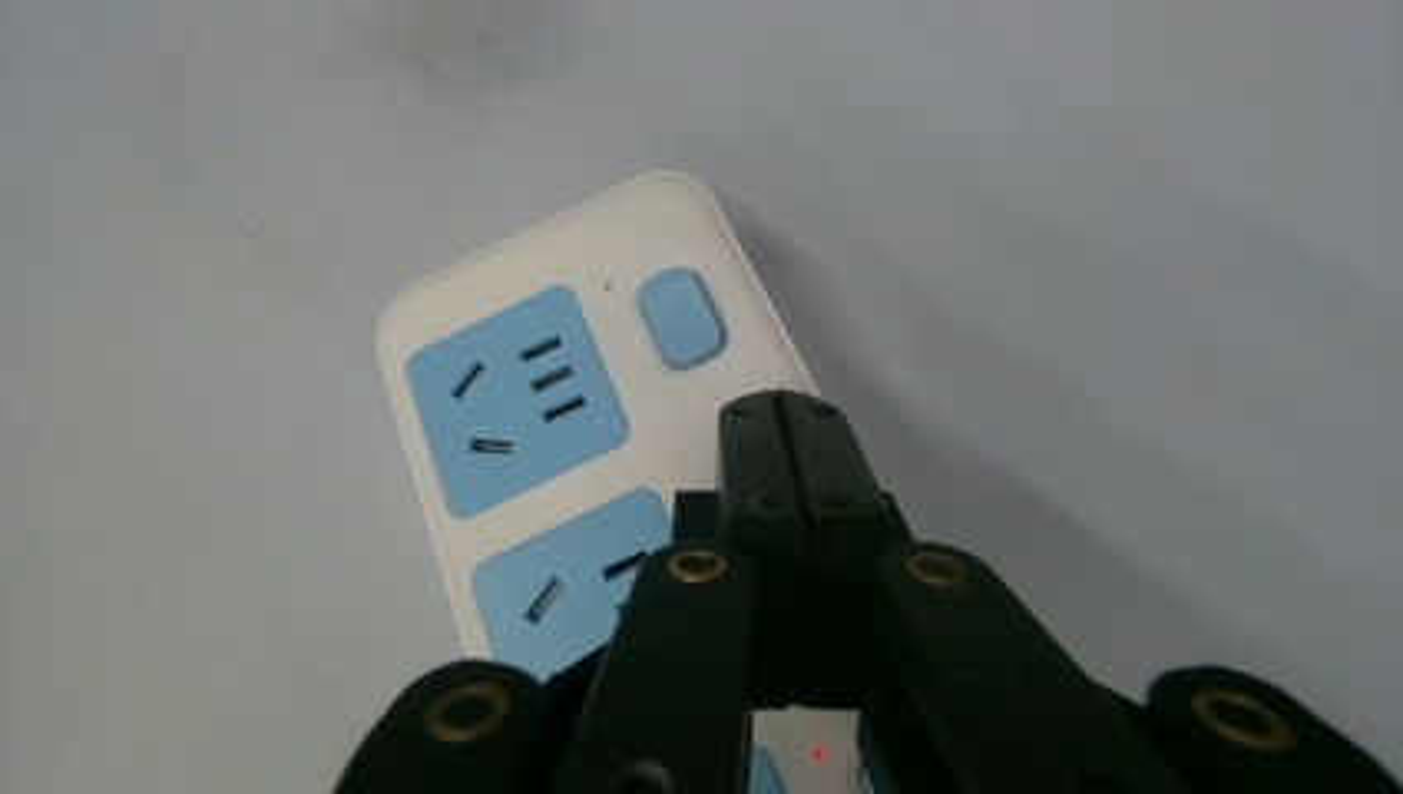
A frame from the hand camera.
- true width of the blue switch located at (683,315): 12 millimetres
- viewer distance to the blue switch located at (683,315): 125 millimetres
